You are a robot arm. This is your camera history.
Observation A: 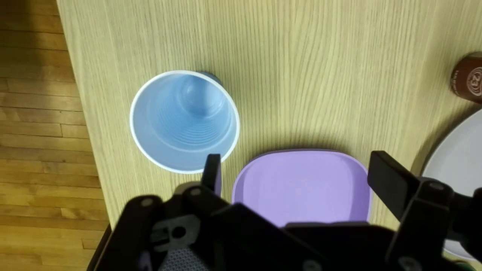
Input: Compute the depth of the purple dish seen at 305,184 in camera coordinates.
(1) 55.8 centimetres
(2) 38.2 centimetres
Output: 2
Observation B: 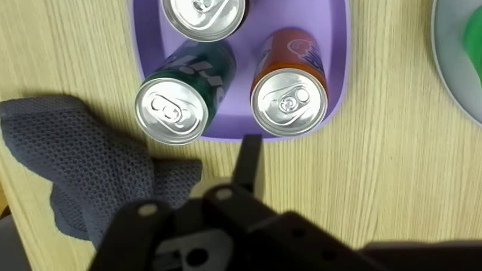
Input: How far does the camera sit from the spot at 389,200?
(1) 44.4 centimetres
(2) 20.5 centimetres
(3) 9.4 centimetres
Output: 1
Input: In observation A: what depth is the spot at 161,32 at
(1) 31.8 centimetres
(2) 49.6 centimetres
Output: 1
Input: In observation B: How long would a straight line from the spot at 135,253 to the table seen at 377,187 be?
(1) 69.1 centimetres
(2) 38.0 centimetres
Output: 2
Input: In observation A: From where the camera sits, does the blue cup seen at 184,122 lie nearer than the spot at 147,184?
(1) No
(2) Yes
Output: 2
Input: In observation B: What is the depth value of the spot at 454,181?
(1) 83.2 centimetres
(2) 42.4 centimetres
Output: 2
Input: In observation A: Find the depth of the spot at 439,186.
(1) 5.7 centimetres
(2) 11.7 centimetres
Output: 2
